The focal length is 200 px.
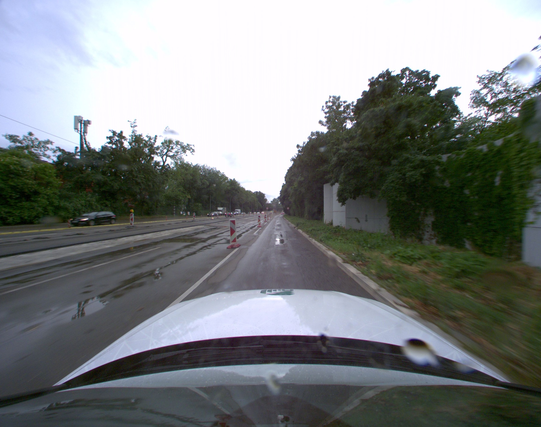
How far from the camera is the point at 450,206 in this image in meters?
8.83

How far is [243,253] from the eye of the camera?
7834 millimetres

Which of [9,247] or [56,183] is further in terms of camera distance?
[56,183]

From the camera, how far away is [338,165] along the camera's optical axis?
12375 mm

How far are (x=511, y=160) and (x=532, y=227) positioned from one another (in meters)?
1.92

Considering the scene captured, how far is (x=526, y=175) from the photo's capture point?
491 cm

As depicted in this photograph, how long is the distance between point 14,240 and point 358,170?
17.8 meters

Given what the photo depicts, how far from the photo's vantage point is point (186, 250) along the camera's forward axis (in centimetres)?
825

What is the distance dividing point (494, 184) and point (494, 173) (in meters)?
0.87

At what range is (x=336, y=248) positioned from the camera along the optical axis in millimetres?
7669

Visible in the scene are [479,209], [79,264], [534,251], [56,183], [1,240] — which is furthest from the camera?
[56,183]

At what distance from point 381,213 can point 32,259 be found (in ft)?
54.8

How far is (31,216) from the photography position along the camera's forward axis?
19.0m

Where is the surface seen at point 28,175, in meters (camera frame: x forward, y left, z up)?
(18.98, 23.02, 3.40)

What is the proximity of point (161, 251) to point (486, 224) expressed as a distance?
492 inches

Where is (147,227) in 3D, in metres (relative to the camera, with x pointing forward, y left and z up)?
(18.74, 11.71, -1.36)

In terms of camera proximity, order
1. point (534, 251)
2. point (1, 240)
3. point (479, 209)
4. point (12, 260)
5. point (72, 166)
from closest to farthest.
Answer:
1. point (534, 251)
2. point (12, 260)
3. point (479, 209)
4. point (1, 240)
5. point (72, 166)

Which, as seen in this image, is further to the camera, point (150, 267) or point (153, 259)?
point (153, 259)

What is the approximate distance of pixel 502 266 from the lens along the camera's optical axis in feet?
16.6

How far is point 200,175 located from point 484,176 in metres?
68.1

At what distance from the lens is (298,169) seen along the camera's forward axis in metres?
20.1

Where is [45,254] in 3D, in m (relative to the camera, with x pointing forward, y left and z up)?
(7.45, 8.42, -1.53)

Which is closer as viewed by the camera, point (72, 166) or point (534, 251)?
point (534, 251)
